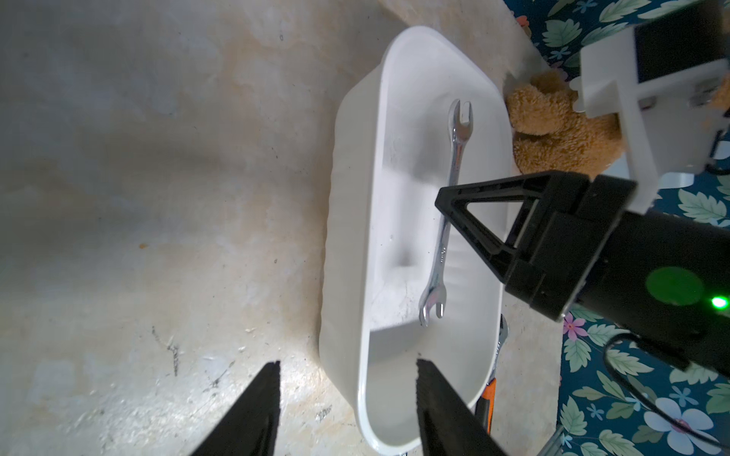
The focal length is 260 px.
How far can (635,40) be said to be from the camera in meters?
0.111

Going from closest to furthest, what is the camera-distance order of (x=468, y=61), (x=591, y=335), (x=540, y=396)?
(x=468, y=61)
(x=540, y=396)
(x=591, y=335)

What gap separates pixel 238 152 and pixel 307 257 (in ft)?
0.254

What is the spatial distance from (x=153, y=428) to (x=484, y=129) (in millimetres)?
290

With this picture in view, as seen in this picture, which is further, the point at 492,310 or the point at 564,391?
the point at 564,391

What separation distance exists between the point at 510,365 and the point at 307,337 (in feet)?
1.271

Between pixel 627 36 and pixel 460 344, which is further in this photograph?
pixel 460 344

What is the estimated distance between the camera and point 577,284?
10.4 cm

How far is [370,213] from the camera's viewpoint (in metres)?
0.128

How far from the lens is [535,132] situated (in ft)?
1.158

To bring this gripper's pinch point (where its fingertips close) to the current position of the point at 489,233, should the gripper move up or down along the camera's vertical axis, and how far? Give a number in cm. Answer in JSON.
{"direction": "up", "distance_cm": 4.7}

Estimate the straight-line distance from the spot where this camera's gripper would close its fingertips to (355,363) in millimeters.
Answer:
39

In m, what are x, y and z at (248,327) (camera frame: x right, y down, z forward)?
(-0.068, 0.058, 0.160)

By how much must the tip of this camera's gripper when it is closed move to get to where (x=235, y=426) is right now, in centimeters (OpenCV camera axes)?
(-3.1, -0.3, -3.1)

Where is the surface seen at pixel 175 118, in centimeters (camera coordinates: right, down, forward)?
(-9.5, -5.4, 13.3)

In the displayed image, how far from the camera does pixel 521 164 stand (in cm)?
38.3

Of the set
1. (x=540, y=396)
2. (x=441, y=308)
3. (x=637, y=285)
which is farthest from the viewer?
(x=540, y=396)

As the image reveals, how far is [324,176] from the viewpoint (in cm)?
18.7

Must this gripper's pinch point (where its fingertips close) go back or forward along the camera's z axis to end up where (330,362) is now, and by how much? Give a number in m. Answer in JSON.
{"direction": "forward", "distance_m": 0.070}

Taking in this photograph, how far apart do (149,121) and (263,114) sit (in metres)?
0.058

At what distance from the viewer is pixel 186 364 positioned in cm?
14.0

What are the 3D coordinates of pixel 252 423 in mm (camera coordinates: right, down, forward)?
(-28, 49, 68)

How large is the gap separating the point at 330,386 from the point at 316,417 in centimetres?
2.2

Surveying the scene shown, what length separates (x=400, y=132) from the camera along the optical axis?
22.4 cm

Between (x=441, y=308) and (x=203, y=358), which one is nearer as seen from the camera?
(x=203, y=358)

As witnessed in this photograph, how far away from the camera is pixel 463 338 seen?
0.225m

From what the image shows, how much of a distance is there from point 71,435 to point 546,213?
23.8cm
